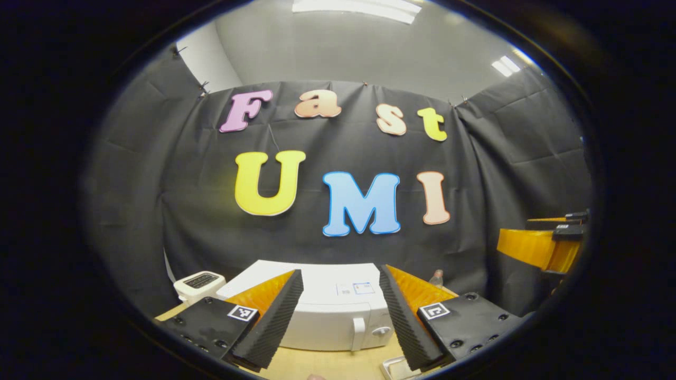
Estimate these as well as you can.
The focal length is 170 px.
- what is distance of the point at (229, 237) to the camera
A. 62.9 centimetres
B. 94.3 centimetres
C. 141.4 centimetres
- A.
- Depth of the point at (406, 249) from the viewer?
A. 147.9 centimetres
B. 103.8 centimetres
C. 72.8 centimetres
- C.
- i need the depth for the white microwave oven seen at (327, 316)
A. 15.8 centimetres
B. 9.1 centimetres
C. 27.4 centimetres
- C.
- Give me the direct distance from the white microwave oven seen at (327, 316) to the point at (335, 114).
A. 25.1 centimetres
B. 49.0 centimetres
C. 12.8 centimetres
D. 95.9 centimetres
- D.
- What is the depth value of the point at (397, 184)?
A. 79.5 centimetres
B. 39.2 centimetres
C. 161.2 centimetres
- A.
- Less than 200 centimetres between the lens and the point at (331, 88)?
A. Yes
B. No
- A.
